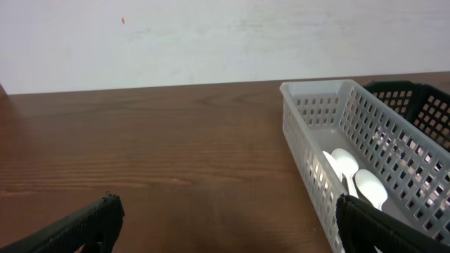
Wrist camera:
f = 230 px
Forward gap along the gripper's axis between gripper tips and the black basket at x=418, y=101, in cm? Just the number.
28.7
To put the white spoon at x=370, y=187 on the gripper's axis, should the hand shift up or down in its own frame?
down
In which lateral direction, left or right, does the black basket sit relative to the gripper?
right
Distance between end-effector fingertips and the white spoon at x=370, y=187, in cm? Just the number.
27.6
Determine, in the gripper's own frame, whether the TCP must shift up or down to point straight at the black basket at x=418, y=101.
down
